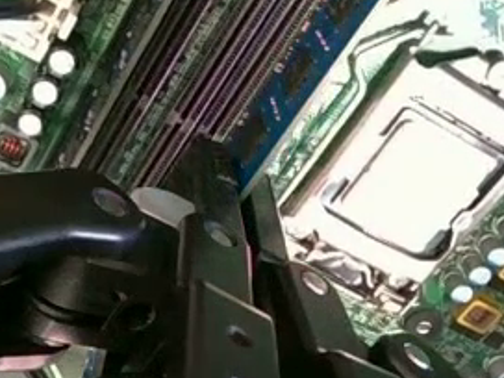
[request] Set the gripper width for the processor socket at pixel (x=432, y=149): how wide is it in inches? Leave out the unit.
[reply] 2.2
